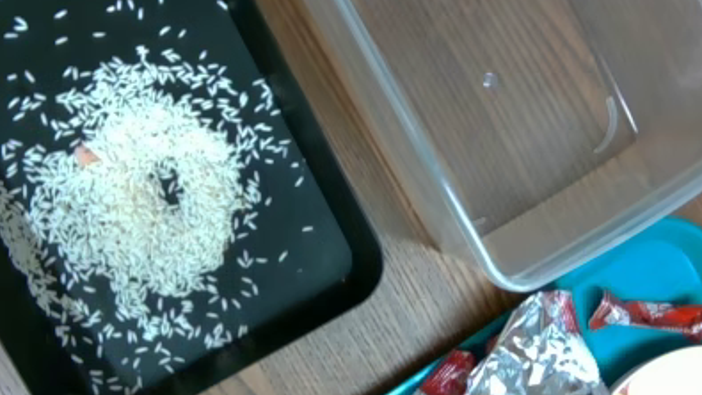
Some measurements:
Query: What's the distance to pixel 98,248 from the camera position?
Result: ~32 cm
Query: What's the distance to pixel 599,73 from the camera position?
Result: ~38 cm
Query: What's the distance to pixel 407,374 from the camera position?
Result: ~35 cm
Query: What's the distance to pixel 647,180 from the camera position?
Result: ~37 cm
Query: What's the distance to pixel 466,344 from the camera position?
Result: ~34 cm
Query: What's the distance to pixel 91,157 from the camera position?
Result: ~32 cm
